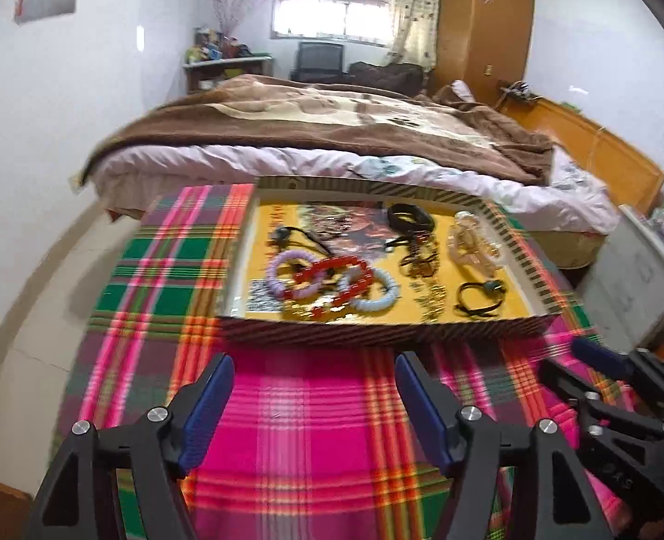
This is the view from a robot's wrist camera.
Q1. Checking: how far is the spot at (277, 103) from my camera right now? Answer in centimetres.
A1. 89.5 cm from the camera.

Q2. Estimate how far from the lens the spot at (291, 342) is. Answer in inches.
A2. About 8.3 in.

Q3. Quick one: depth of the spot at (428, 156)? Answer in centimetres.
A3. 75.8 cm or so.

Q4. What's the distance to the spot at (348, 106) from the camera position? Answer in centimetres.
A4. Depth: 110.9 cm.

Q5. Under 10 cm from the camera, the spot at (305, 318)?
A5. No.

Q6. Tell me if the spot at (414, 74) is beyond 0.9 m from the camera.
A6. Yes.

